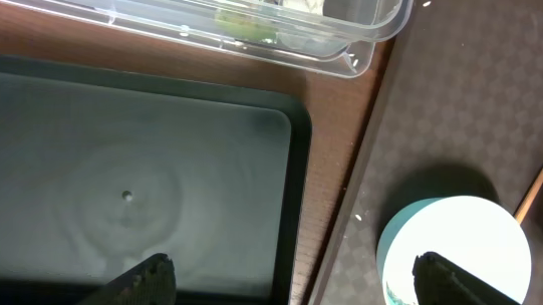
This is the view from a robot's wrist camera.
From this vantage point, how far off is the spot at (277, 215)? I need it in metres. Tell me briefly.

The spot at (277, 215) is at a depth of 0.27 meters.

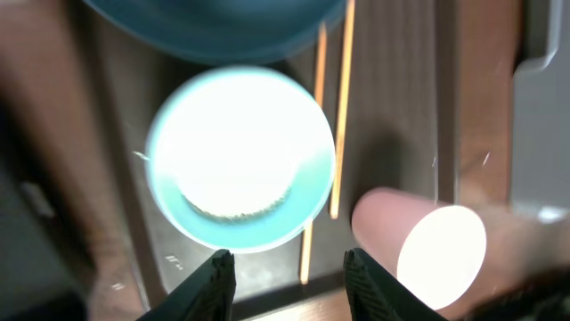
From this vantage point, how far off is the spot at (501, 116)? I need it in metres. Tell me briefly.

The spot at (501, 116) is at a depth of 0.31 meters.

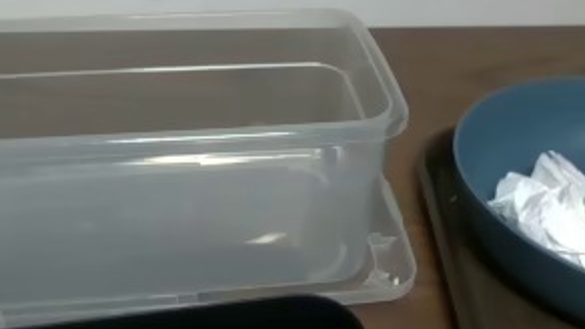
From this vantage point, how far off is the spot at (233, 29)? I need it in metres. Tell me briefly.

The spot at (233, 29) is at a depth of 0.37 meters.

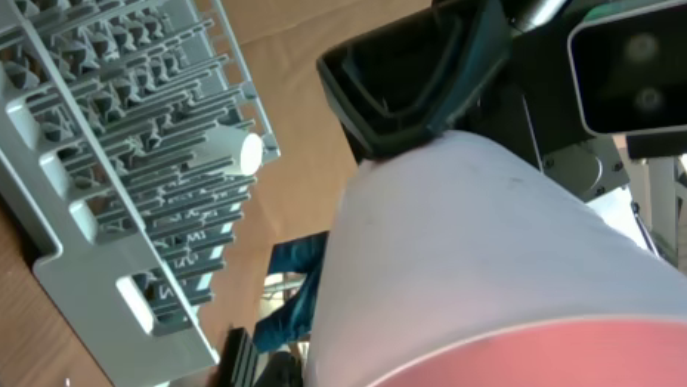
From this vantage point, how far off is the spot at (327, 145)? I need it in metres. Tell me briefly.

The spot at (327, 145) is at a depth of 0.93 meters.

